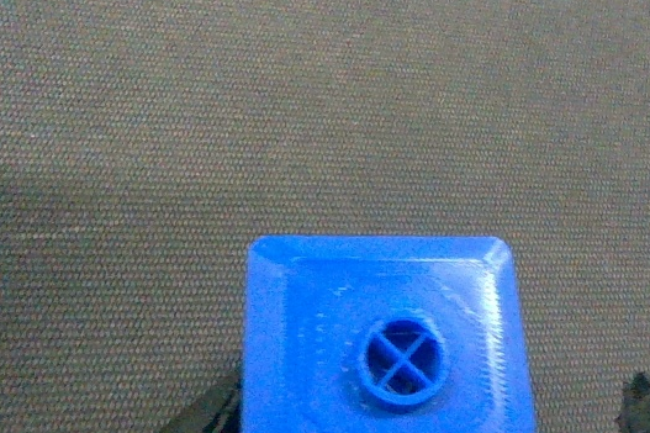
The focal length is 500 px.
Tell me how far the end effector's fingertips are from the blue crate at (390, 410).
Around 3.2cm, I'd say.
